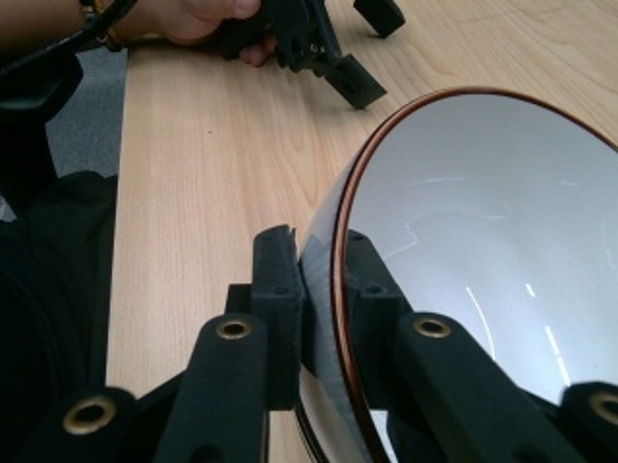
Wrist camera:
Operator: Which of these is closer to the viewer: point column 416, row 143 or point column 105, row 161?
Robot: point column 416, row 143
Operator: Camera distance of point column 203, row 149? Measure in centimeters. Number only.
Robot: 29.1
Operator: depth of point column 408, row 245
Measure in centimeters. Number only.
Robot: 16.5
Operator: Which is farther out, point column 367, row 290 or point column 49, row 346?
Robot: point column 49, row 346
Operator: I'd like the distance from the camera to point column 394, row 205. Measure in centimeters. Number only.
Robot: 15.1
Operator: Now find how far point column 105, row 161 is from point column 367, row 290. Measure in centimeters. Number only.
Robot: 125.0
